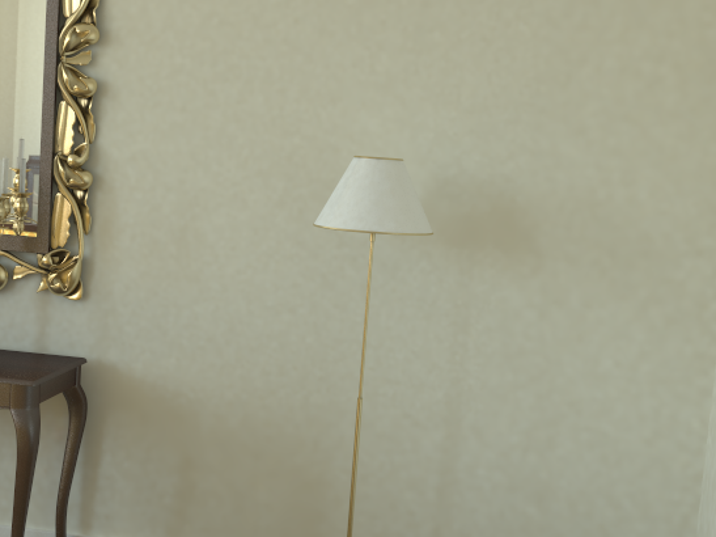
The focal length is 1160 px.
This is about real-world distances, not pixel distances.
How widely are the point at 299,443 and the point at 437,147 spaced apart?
1142 millimetres

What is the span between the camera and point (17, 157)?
4.08 metres

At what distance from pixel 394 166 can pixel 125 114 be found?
1.07m

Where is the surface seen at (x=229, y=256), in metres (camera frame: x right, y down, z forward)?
(-0.45, -0.04, 4.06)

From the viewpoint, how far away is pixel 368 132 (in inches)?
156

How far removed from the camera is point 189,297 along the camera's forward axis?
161 inches

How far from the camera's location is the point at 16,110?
4062 millimetres

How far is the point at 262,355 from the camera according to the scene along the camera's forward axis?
13.4ft

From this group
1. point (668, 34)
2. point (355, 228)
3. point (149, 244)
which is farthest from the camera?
point (149, 244)

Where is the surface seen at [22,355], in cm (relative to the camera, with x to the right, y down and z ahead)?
(-118, 31, 404)

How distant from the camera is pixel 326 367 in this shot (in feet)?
13.3

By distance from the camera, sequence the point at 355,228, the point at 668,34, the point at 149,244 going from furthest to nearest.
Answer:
the point at 149,244 → the point at 668,34 → the point at 355,228

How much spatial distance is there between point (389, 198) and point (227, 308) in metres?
0.85

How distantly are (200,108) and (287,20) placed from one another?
0.42 m

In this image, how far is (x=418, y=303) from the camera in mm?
4001

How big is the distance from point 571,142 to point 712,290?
674mm

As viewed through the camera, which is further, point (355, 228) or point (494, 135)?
point (494, 135)

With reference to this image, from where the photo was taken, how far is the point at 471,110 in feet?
12.9

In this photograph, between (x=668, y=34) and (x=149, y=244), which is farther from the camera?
(x=149, y=244)

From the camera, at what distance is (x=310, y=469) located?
4.10 meters

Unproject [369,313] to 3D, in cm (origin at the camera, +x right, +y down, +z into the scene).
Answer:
(4, 16, 402)

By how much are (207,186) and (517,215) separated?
1.07 meters
